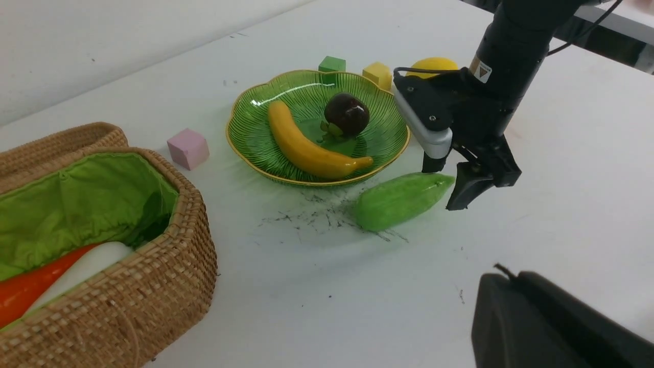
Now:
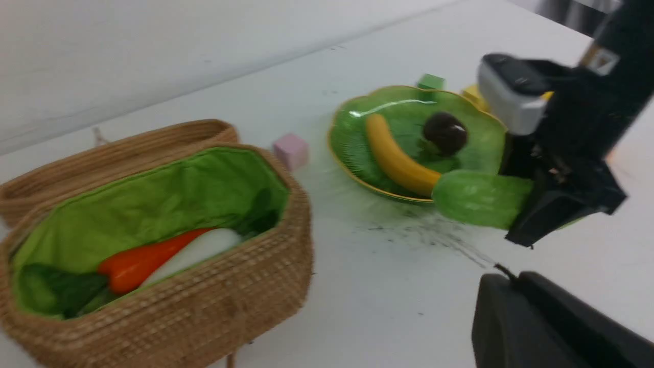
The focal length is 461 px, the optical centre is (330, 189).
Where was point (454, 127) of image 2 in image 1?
[356, 107]
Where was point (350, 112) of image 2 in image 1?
[251, 102]
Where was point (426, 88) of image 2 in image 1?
[327, 71]
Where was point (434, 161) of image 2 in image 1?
[338, 143]
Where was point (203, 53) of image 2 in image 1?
[83, 51]
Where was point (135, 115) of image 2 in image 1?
[13, 126]
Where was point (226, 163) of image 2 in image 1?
[108, 170]
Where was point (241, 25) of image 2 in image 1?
[123, 18]
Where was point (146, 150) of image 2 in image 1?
[20, 164]
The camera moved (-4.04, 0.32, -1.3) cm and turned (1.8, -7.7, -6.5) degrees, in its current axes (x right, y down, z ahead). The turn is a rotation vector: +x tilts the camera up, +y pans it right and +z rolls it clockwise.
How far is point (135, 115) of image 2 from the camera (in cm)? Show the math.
In image 1: (13, 126)
Lens distortion: small
Corrected for the turn = (13, 126) rotated by (-1.8, 7.7, 6.5) degrees = (105, 116)
Disparity in x = 105 - 135 = -30 px
Pixels from centre = 105 - 330 = -225 px
Depth = (focal length * move right - pixels from centre * move ahead) / disparity = (461 * (-4.04) - (-225) * (-1.3)) / (-30) = (-1862.44 - 292.5) / (-30) = -2154.94 / (-30) = 71.8 cm
